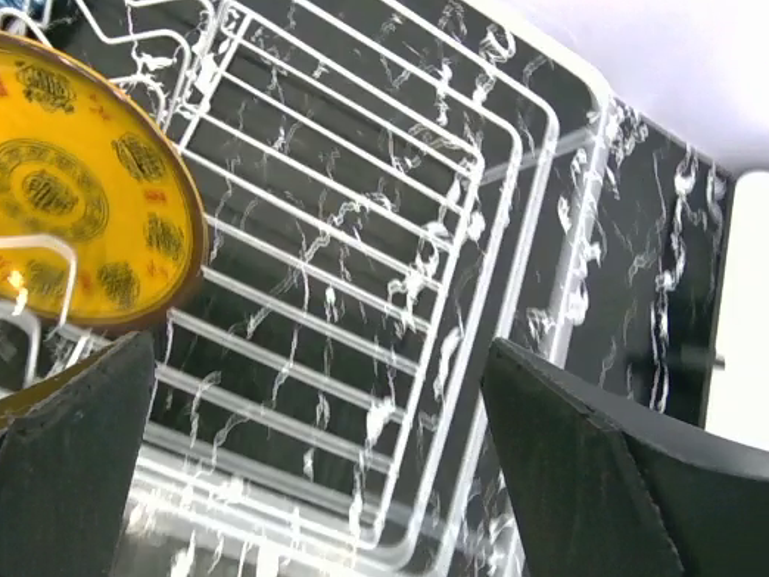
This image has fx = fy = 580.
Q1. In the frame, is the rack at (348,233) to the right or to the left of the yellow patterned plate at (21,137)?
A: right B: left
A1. A

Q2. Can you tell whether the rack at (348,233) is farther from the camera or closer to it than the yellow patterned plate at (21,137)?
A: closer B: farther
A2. B

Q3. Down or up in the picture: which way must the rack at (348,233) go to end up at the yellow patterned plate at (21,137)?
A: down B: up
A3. B

